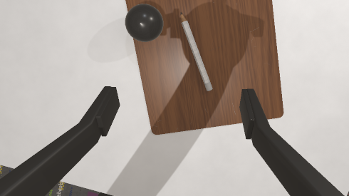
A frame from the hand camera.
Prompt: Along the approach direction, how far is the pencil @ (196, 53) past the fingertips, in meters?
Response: 0.233m

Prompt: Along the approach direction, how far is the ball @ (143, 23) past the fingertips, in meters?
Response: 0.209m

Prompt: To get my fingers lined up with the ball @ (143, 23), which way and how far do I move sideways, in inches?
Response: left: 2.7in

